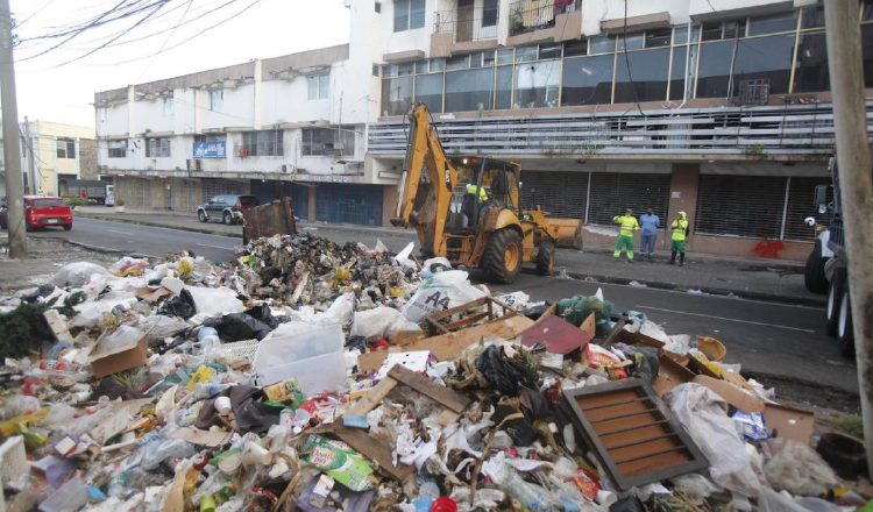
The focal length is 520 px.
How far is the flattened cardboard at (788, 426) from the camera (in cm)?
359.6
